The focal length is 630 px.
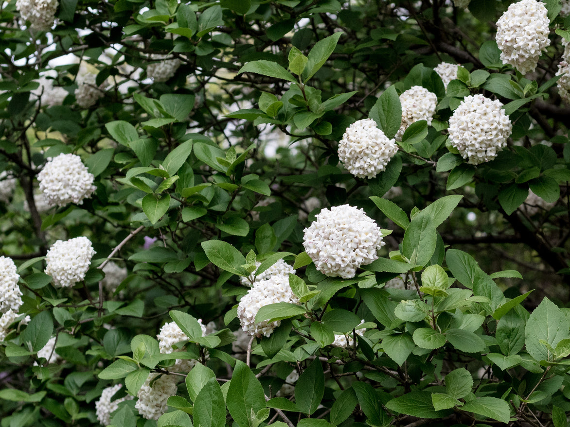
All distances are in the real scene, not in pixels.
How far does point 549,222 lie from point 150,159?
268 cm

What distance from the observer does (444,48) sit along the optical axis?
10.5 ft

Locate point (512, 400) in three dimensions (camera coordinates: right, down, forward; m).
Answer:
(0.68, 0.56, 1.84)

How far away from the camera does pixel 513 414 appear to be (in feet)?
6.27

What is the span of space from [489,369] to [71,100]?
2583 mm

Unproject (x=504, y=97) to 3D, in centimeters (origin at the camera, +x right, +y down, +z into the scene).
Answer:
(87, -46, 247)

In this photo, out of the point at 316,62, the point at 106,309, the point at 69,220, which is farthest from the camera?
the point at 69,220

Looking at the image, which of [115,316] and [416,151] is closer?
[416,151]

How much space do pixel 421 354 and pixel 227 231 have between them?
0.93 meters

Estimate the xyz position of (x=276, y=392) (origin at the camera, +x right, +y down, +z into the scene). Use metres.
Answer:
(-0.03, 0.65, 2.28)

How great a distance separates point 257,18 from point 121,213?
131 cm

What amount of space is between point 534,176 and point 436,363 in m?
0.79

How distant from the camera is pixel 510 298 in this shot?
8.49 ft

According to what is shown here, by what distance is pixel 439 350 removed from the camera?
1.95m

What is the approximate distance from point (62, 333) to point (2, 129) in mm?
1395

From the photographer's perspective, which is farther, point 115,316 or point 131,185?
point 115,316

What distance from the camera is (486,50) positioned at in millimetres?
2527

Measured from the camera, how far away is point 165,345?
230 cm

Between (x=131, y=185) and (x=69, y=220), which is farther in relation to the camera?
(x=69, y=220)

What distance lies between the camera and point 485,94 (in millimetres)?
2790

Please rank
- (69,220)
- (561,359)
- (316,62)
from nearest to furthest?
1. (561,359)
2. (316,62)
3. (69,220)

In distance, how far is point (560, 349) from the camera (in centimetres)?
169

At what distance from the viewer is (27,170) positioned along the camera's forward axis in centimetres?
370
